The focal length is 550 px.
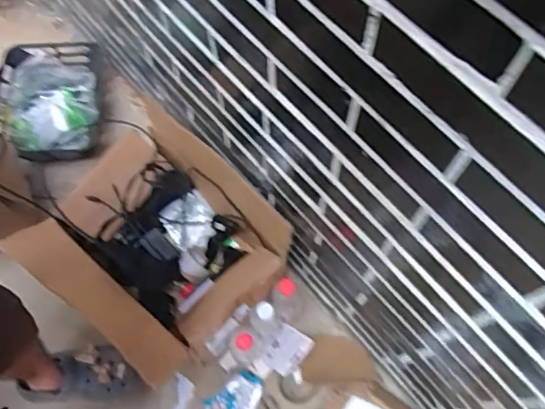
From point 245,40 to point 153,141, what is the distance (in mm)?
657

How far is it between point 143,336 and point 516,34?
0.850 metres

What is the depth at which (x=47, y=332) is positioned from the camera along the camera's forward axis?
113.8cm

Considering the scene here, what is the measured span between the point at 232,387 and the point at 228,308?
0.634 ft

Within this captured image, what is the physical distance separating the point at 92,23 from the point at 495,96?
112.5 cm

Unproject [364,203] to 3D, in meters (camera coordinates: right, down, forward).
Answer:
(0.114, -0.001, 0.683)

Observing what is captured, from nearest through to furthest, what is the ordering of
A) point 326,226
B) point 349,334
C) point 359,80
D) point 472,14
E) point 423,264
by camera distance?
point 472,14, point 359,80, point 423,264, point 326,226, point 349,334

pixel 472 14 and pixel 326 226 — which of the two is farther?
pixel 326 226

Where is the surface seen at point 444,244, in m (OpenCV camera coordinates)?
(0.180, 0.042, 0.580)

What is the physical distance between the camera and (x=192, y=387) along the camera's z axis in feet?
3.891

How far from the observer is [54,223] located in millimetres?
1141

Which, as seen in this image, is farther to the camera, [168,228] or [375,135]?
[168,228]

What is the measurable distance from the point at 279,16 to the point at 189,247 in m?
0.799

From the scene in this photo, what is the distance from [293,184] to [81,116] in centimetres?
69.6

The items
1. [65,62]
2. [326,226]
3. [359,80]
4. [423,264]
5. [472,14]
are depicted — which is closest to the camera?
[472,14]

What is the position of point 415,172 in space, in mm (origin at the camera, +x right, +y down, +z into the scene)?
(137, -30, 531)

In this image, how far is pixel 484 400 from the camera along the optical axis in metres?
0.773

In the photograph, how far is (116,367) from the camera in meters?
1.155

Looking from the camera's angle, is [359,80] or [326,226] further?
[326,226]

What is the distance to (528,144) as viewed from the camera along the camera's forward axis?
0.383 m

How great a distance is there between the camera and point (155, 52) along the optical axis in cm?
97.3

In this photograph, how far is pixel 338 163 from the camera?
0.670m

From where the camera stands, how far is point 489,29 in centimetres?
34.4
